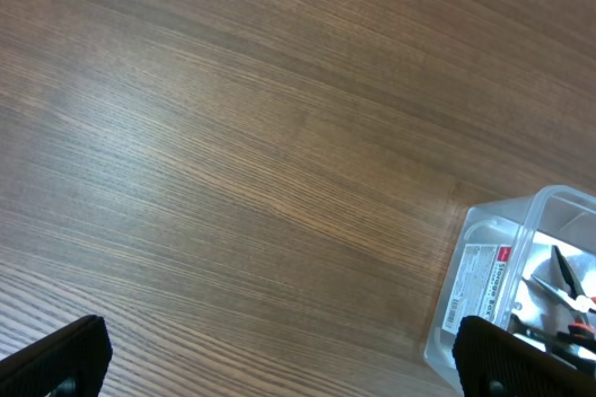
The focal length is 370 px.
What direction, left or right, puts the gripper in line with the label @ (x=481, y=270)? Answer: Looks like right.
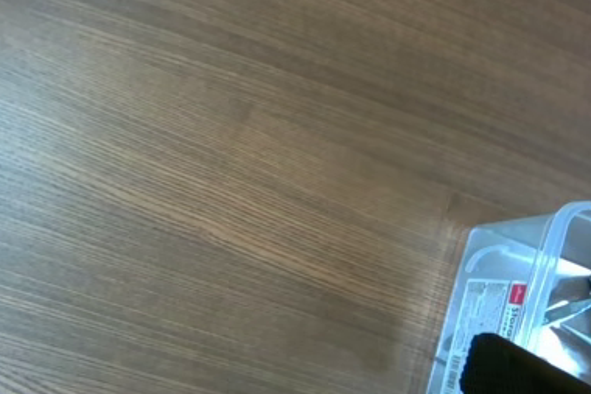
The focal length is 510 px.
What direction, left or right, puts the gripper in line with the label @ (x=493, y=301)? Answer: Looks like right.
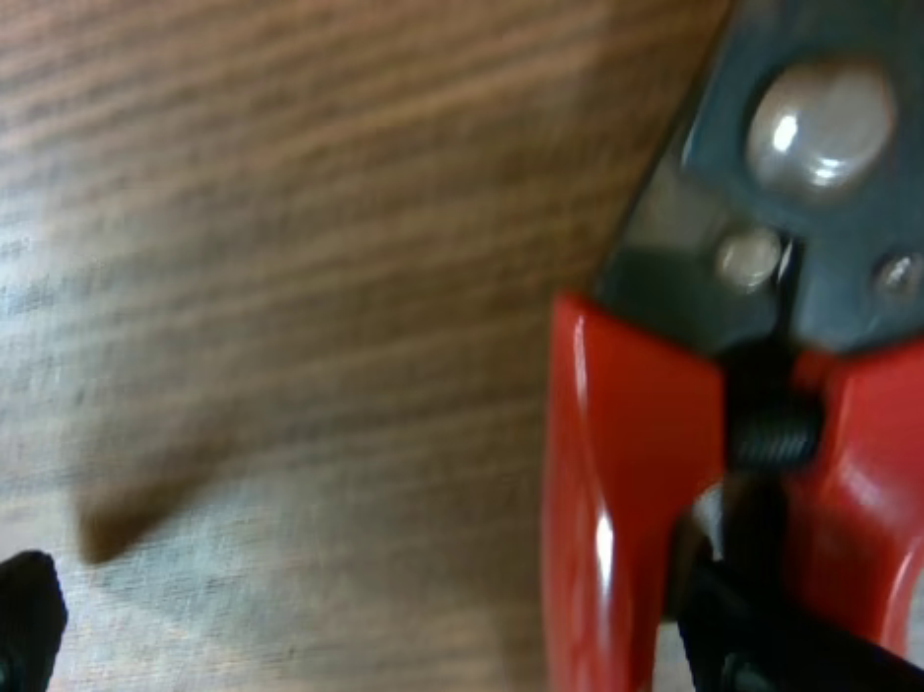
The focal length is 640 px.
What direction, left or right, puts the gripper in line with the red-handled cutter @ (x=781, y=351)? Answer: Looks like right.
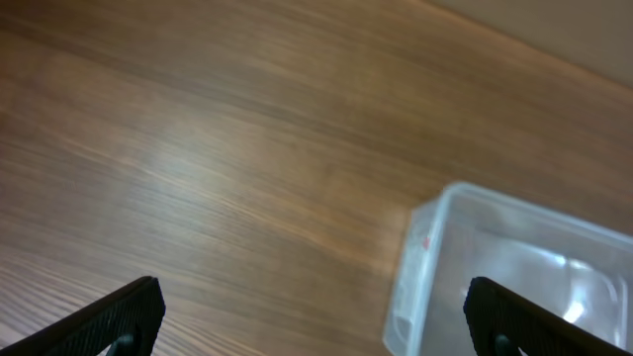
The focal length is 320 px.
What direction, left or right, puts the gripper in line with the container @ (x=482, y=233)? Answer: Looks like right.
